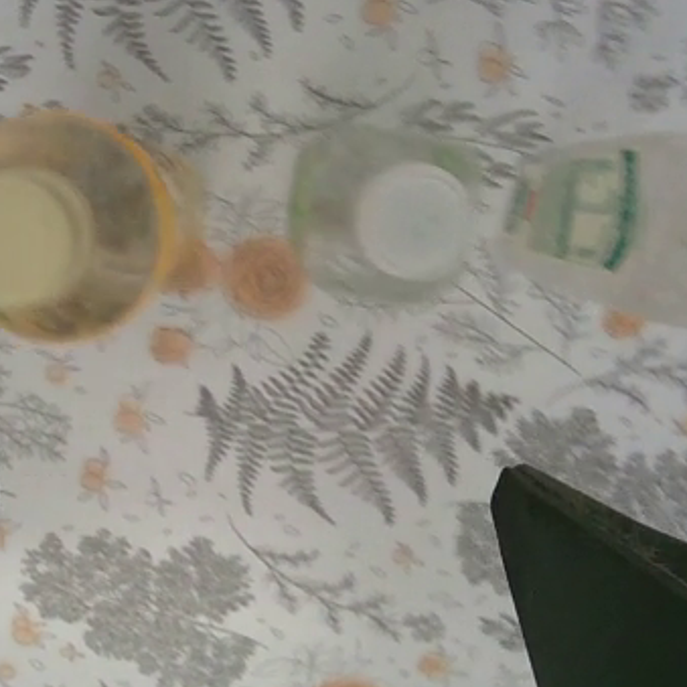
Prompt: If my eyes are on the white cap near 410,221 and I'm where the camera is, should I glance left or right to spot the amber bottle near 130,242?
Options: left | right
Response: left

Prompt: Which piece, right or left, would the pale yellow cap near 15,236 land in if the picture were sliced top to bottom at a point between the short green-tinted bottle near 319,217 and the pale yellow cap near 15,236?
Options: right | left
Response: left

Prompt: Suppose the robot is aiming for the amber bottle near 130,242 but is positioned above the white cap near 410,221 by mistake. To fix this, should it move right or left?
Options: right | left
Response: left

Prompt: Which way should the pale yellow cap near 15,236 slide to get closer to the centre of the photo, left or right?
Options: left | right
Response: right

